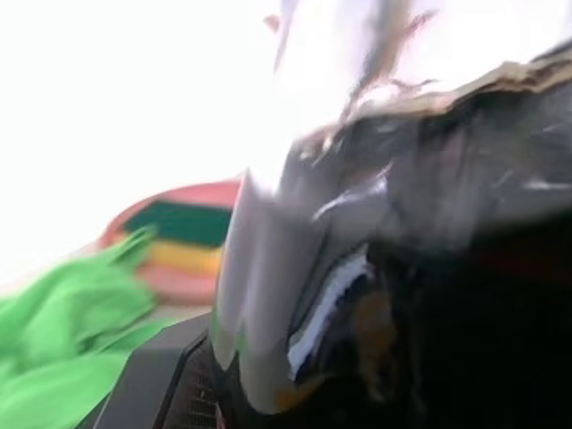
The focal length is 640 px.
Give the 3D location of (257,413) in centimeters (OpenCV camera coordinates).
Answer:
(-0.3, 1.9, 5.9)

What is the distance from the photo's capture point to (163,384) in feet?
0.23

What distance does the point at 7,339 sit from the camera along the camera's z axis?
1.447 ft

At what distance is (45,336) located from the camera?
1.423 feet

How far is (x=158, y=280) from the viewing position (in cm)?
52.4

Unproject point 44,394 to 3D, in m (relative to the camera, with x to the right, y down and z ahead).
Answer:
(-0.148, 0.111, 0.392)

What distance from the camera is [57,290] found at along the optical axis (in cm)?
46.3

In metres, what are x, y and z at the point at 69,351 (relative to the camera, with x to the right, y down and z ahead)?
(-0.142, 0.091, 0.426)

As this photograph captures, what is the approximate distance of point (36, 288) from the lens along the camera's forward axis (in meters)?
0.47

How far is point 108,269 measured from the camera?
491 millimetres

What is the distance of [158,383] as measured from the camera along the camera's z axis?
0.233 feet

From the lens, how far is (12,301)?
46.5cm
